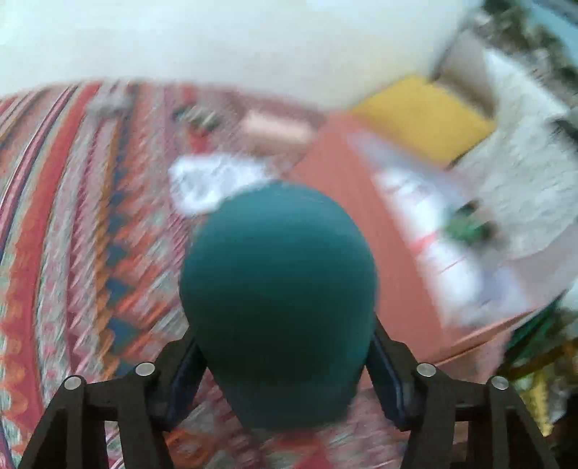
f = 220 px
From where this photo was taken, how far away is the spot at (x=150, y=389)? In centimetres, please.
The depth is 5.4cm.
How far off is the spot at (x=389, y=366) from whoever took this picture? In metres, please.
The spot at (x=389, y=366) sits about 0.067m away.
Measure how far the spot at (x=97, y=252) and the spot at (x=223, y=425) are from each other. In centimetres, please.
That's roughly 19.1cm.
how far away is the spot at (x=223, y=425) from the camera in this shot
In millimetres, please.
The depth is 125mm.
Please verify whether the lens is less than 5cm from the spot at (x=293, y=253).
no
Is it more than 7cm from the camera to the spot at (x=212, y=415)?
yes
